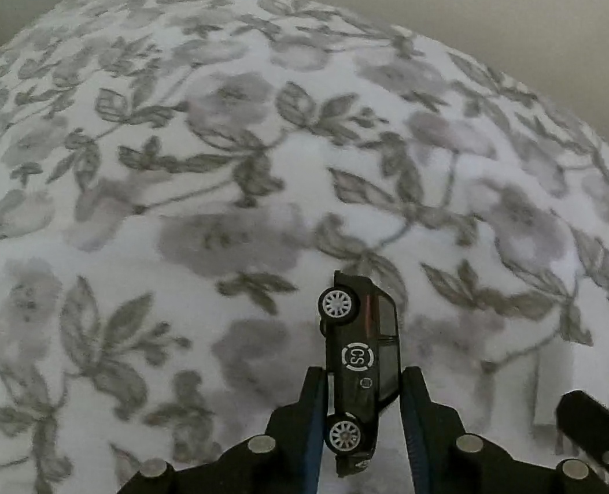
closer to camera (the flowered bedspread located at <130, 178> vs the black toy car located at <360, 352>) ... The black toy car.
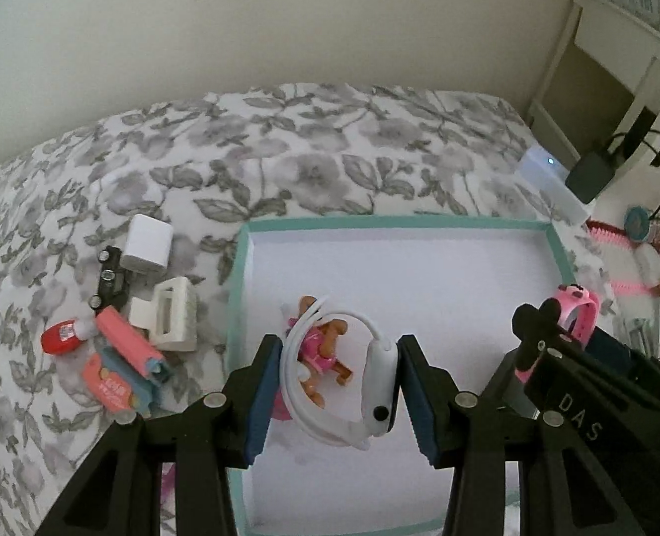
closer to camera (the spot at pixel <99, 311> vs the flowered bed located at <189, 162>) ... The spot at pixel <99, 311>.
